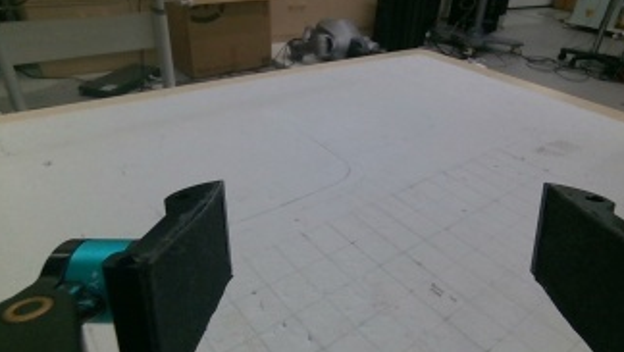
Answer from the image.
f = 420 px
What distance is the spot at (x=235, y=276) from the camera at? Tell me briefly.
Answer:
The spot at (x=235, y=276) sits about 22.5 centimetres away.
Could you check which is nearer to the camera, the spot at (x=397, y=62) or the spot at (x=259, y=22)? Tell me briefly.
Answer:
That would be the spot at (x=397, y=62).
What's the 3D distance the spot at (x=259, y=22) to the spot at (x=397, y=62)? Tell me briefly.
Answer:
It's about 210.8 centimetres.
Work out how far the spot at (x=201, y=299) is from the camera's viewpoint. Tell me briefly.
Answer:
Approximately 8.5 centimetres.
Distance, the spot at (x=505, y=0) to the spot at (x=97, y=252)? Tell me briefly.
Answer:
Close to 444.7 centimetres.
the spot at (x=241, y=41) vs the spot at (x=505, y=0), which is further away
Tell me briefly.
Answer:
The spot at (x=505, y=0) is farther.
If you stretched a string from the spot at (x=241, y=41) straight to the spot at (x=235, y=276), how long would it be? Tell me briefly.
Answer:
~246.1 centimetres
